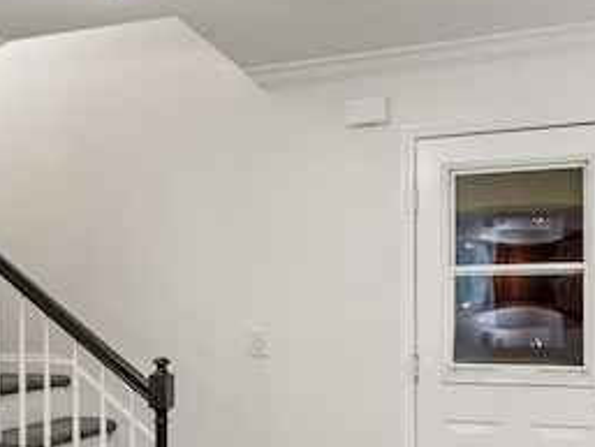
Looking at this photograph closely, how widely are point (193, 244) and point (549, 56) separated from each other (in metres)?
1.67

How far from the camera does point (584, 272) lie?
3.94m

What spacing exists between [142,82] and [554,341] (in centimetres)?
216

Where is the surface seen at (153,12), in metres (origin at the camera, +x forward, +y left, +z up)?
(3.46, 0.53, 0.77)

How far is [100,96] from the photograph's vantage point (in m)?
4.54

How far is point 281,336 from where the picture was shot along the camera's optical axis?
13.9ft

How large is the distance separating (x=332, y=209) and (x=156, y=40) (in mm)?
1173

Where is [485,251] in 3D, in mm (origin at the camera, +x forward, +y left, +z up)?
(4063, -752, -123)

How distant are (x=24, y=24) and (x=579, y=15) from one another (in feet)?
6.84

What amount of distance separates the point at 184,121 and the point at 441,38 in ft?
3.92

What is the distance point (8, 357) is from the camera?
4403 millimetres

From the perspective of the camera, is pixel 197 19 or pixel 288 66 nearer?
pixel 197 19

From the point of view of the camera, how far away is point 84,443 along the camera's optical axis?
160 inches

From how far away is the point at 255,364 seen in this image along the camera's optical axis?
426 cm

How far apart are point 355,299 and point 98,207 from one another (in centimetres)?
132

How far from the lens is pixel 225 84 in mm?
4405

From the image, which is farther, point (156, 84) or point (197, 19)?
point (156, 84)

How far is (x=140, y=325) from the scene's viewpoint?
441 centimetres

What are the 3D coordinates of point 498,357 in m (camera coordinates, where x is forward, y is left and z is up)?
(4.01, -0.81, -0.56)

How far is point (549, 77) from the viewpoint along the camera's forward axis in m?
4.06
